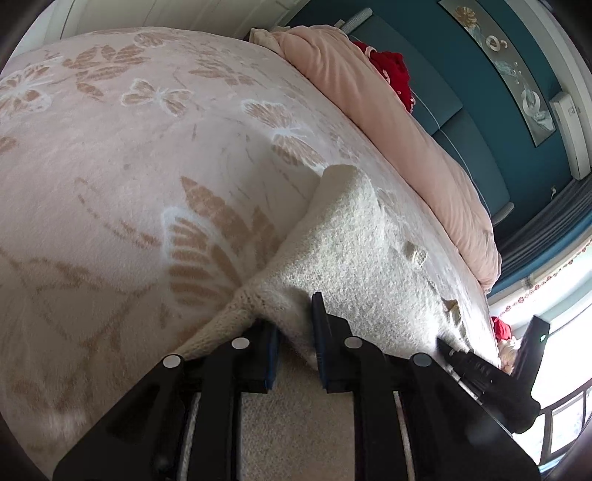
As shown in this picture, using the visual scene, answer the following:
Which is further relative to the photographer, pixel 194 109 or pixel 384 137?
pixel 384 137

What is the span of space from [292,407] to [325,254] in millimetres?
94

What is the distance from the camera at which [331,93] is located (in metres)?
0.570

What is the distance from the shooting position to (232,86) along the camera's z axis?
0.222m

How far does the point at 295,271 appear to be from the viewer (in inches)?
4.79

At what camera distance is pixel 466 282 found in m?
0.684

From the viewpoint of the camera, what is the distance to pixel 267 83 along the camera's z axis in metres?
0.307

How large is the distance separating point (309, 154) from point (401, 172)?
54.7cm

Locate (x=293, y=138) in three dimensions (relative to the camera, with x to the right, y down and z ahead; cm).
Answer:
(-0.2, -12.0, 24.9)

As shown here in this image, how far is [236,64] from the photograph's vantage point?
276 millimetres

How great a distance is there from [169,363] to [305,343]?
0.197 feet

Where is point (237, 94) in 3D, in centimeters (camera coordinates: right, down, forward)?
(-6.6, -16.9, 21.8)

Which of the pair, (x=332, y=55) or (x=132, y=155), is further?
(x=332, y=55)

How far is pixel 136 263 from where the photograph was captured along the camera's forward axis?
0.261ft

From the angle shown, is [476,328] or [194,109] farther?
[476,328]

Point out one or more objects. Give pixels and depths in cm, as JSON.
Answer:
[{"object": "red cloth", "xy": [392, 70], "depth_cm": 78.4}]

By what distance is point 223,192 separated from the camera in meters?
0.135

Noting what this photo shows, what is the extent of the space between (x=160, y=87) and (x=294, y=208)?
6.40 inches
